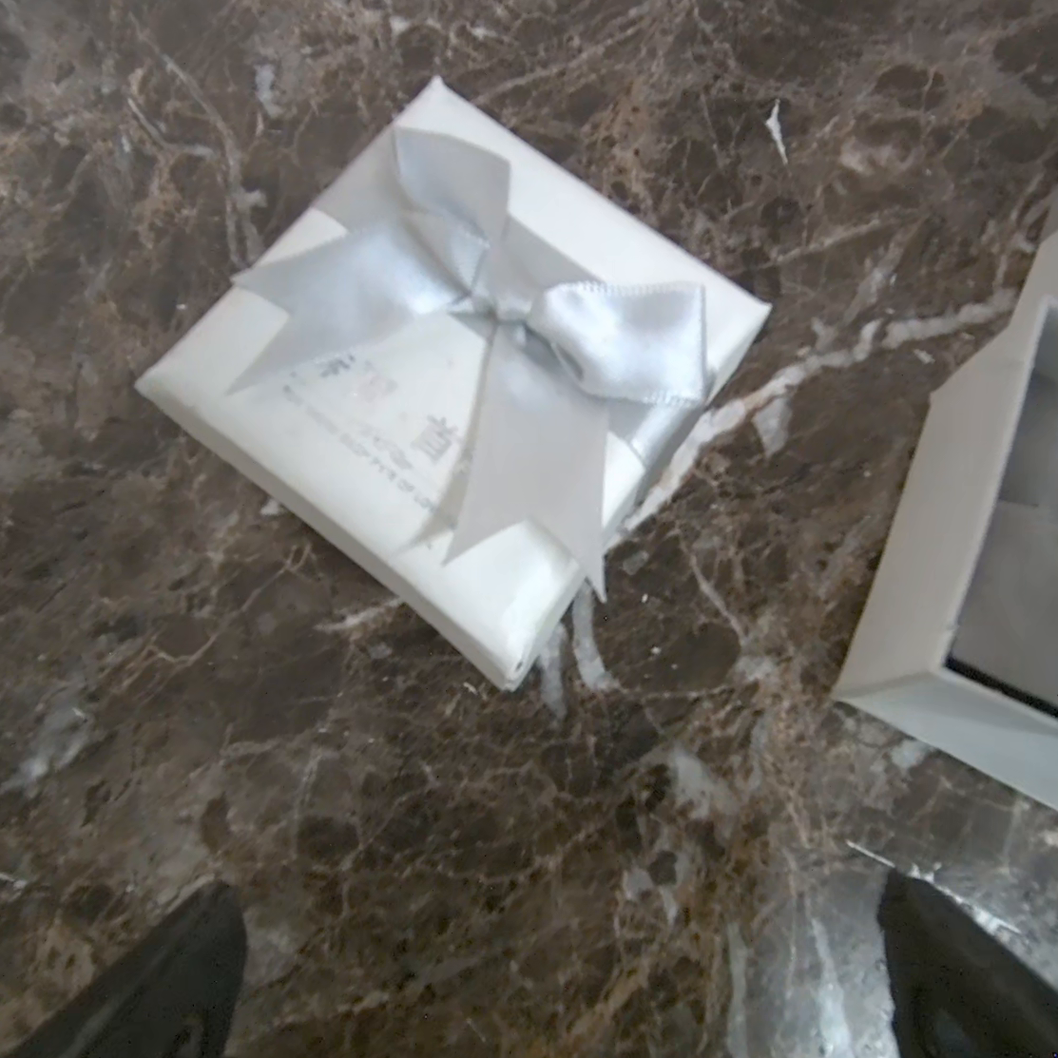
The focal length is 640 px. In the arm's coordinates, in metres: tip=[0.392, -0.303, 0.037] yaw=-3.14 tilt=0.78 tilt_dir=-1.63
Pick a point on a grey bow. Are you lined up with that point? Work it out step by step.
Grey bow: pixel (590, 345)
Where the gripper would land, going straight down: (554, 887)
Gap right in the image ≈ 0.003 m
Gap up in the image ≈ 0.077 m
Image right, in the arm's axes = (cos(yaw), sin(yaw)) = (cos(-3.14), sin(-3.14)) = (-1.000, -0.002)
Image up, in the arm's axes = (-sin(yaw), cos(yaw)) = (0.002, -1.000)
Move = gap right * image right + gap up * image up = 0.003 * (-1.000, -0.002) + 0.077 * (0.002, -1.000) = (-0.003, -0.077) m
Goal = tip + move = (0.392, -0.303) + (-0.003, -0.077) = (0.389, -0.380) m
Length of the move = sqrt((-0.003)^2 + (-0.077)^2) = 0.077 m
Lined up (within 0.02 m)? 0.077 >= 0.02, so no
